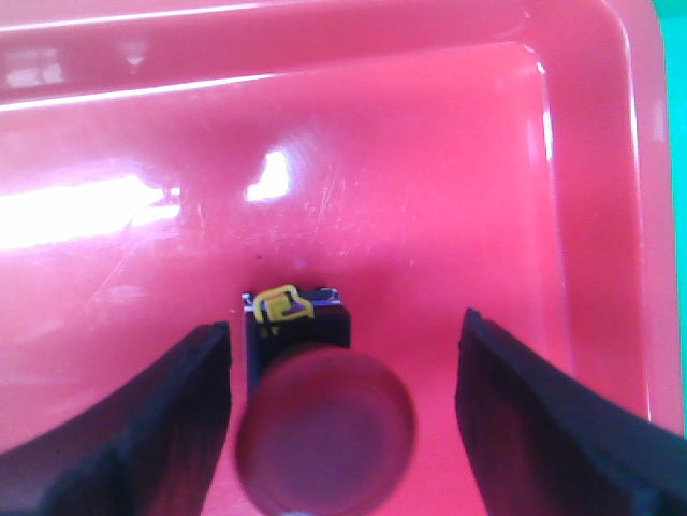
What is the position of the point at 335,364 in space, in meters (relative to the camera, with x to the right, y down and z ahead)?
(-0.002, 0.027, 0.108)

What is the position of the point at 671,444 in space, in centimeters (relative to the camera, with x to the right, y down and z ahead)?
(4.3, 2.8, 6.9)

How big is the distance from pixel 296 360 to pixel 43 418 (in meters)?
0.105

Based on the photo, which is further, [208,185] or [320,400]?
[208,185]

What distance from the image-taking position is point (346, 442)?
0.352 ft

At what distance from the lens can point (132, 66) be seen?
0.155m

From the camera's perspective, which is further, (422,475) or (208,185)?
(422,475)

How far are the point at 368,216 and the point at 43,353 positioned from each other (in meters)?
0.111

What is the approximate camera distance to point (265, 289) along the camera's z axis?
17.7cm

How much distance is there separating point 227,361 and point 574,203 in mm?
138

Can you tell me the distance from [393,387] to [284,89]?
103 millimetres

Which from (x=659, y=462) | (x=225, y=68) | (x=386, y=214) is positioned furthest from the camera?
(x=386, y=214)

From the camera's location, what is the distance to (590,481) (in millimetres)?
68

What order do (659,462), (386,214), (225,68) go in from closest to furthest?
(659,462) < (225,68) < (386,214)

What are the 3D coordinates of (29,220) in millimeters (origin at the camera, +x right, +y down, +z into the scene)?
(-94, -4, 159)

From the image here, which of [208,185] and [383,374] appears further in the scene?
[208,185]

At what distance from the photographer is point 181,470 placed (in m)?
0.091

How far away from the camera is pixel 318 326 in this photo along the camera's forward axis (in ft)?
0.463

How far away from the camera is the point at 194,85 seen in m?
0.164

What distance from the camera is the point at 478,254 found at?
0.632 ft

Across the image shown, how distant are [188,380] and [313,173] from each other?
0.097 metres

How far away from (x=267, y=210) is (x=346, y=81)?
0.050m

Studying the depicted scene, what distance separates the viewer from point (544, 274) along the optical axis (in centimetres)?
19.9
